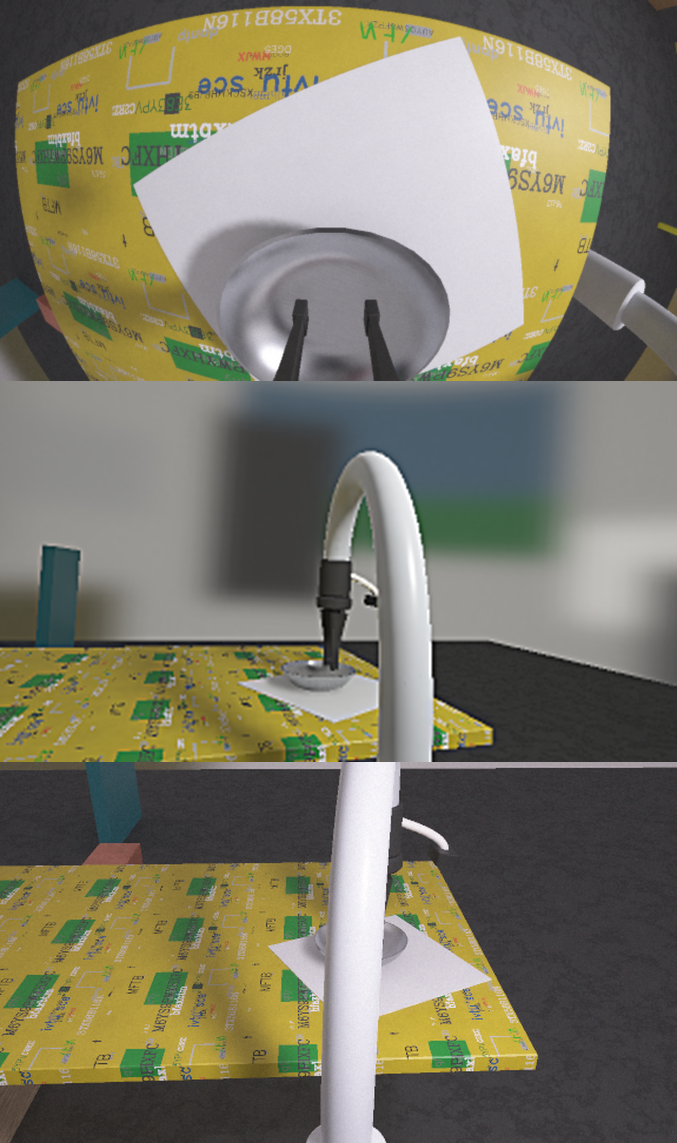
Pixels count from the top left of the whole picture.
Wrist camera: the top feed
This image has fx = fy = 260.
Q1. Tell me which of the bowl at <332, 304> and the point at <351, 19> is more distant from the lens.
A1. The bowl at <332, 304>

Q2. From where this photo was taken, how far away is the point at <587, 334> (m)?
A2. 1.063 meters

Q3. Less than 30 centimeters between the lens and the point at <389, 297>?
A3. Yes

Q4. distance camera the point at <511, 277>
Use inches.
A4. 7.5 inches

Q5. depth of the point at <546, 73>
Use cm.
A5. 15.8 centimeters

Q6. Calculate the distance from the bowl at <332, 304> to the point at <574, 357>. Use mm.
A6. 2290 millimeters

